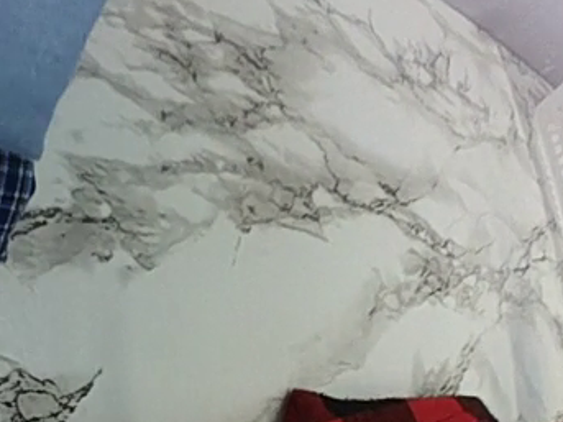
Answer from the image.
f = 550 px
The image puts the surface at (240, 199) at a depth of twenty-two centimetres.
From the lens, the surface at (373, 330) is about twenty-five centimetres away.
A string stretched from the surface at (96, 389) to the surface at (79, 194) would measure six centimetres.
The actual distance between the surface at (28, 142) and the surface at (511, 362) is close to thirty-two centimetres.
The estimated distance from the surface at (324, 127) to the surface at (373, 330) is ten centimetres.
From the camera's viewpoint, the closer of the surface at (79, 194) and the surface at (511, 362) is the surface at (79, 194).
